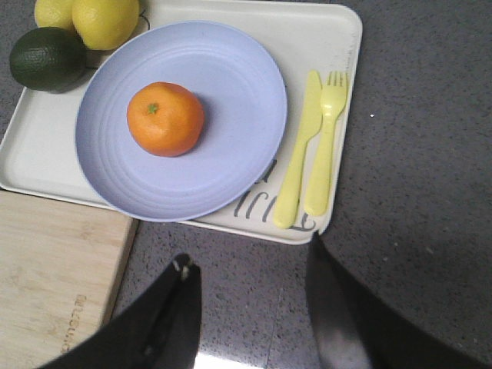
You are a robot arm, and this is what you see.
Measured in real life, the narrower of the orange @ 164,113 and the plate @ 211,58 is the orange.
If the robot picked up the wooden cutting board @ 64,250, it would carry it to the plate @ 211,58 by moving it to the right in the frame.
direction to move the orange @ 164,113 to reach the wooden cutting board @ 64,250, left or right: left
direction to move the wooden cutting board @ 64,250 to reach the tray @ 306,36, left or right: right
